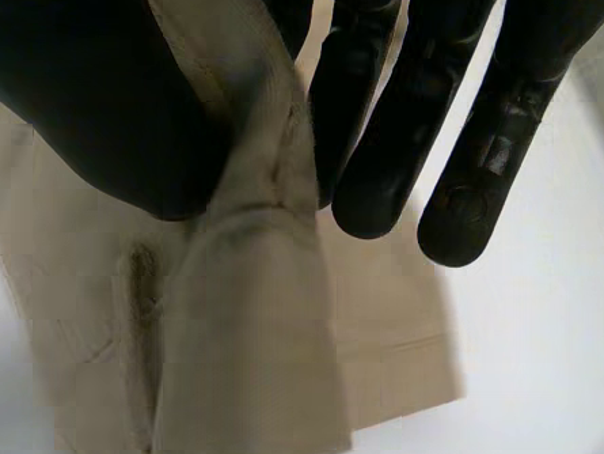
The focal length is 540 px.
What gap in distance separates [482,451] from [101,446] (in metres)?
0.250

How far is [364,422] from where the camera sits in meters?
0.308

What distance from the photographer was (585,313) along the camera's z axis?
0.497 m

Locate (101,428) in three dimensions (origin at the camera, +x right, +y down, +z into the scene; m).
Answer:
(-0.086, 0.086, 0.222)

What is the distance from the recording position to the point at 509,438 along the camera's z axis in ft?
1.219

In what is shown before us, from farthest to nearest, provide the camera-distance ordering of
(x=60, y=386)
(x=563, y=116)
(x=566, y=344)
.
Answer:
(x=563, y=116), (x=566, y=344), (x=60, y=386)

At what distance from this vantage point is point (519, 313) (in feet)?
1.423

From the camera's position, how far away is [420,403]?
13.25 inches

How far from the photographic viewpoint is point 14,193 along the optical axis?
228mm

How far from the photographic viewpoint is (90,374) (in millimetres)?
222

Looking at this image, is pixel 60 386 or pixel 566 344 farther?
pixel 566 344

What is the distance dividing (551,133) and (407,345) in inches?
14.93

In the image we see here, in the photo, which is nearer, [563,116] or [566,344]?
[566,344]

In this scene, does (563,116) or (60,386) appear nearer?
(60,386)

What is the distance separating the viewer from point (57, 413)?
0.716ft

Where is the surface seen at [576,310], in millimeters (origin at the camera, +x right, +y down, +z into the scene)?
(249, 76, 487)

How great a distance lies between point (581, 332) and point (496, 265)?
0.118 m

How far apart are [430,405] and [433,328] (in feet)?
0.169

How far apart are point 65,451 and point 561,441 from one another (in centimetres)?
35.8

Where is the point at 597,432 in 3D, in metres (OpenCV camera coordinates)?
(0.244, 0.169, 0.436)

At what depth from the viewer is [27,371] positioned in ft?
0.717

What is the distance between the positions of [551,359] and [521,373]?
4.7cm

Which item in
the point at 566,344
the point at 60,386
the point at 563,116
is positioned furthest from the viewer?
the point at 563,116
